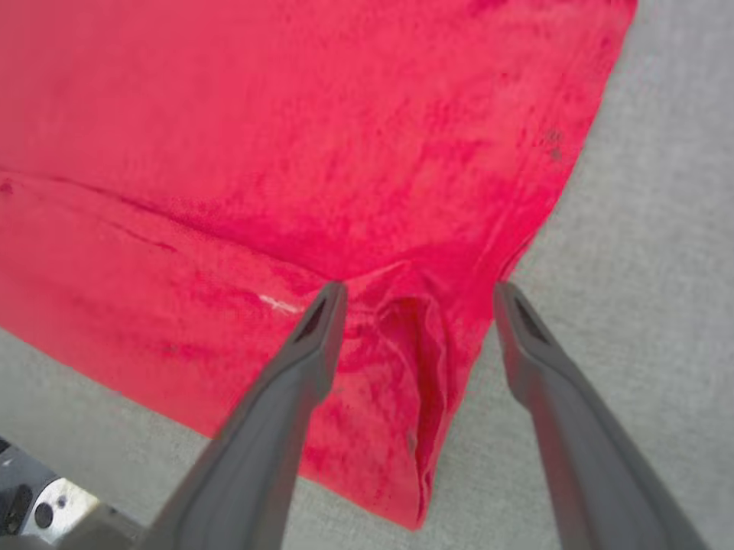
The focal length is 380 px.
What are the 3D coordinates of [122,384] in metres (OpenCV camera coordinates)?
(-0.108, 0.049, 0.178)

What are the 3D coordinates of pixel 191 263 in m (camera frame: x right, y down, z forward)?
(-0.074, -0.005, 0.168)

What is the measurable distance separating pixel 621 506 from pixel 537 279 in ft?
0.33

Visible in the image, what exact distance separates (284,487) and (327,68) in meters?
0.16

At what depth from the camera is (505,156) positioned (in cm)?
14.5

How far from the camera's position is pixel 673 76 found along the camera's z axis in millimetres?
140

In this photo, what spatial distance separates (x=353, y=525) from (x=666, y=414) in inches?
5.21

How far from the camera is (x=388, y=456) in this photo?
0.481 feet

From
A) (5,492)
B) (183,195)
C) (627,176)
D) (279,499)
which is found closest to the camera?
(279,499)

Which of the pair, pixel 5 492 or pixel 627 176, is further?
pixel 5 492

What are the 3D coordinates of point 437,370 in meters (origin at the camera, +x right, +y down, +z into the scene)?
(0.027, 0.036, 0.141)

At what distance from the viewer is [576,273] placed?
13.8cm

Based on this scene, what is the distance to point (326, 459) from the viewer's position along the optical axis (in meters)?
0.15

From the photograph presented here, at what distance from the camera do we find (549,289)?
14.0 cm

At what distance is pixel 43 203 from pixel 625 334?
0.861 ft

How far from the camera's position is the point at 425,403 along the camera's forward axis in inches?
5.60

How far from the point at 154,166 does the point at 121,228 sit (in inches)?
1.22

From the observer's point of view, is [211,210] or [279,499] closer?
[279,499]

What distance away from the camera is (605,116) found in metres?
0.14

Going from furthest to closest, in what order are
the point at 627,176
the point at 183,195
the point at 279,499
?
the point at 183,195, the point at 627,176, the point at 279,499

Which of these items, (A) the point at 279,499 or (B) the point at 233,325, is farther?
(B) the point at 233,325

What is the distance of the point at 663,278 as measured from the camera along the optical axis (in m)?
0.13

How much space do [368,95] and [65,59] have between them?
157 mm
